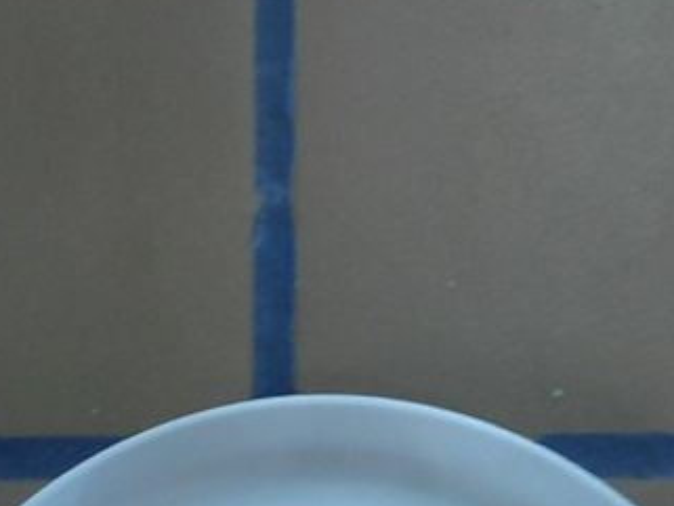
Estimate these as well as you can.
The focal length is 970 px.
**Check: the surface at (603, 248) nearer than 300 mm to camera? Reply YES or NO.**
YES

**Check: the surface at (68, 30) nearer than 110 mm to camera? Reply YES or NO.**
NO

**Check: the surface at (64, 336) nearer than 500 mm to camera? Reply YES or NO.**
YES

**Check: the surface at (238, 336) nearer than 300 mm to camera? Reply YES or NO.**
YES

